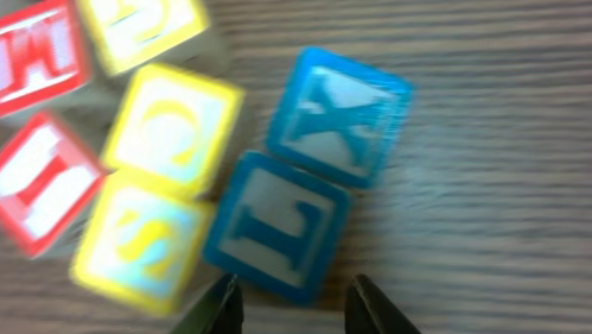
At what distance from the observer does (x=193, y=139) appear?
0.325 feet

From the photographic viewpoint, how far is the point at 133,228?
99 mm

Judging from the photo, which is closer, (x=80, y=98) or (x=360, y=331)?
(x=360, y=331)

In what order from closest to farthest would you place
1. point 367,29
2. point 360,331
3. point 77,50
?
point 360,331 < point 77,50 < point 367,29

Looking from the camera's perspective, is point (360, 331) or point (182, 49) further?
point (182, 49)

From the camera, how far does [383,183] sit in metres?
0.123

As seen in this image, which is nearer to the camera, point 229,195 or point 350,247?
point 229,195

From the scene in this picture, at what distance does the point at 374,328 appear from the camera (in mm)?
69

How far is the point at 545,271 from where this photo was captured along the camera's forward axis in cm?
11.6

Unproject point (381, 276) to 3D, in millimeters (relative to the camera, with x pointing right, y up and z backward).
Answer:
(27, -34, -121)

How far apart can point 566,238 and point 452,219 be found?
3.3 cm

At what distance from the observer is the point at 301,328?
12.2cm

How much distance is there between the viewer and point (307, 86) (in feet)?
0.323

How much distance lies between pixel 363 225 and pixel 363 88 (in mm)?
46

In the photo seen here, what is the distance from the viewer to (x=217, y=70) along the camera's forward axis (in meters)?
0.126

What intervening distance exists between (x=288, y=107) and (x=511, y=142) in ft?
0.240

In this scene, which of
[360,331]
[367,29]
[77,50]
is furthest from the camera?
[367,29]

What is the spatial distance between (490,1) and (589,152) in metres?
0.057

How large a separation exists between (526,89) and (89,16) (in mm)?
134

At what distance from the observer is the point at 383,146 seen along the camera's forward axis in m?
0.097

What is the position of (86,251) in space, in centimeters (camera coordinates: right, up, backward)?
(-5.4, -2.2, -9.9)

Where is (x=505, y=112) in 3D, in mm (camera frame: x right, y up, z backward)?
(67, 17, -121)

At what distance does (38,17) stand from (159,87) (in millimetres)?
44
